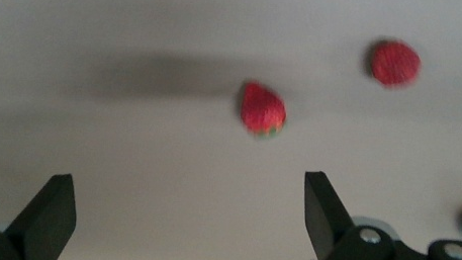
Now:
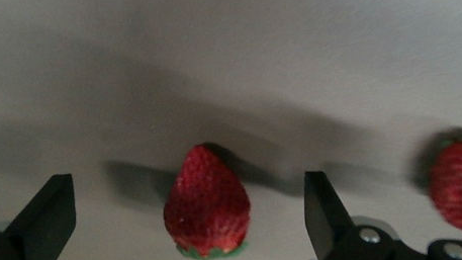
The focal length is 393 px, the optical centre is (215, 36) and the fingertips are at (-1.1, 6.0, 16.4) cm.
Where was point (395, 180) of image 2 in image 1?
[351, 76]
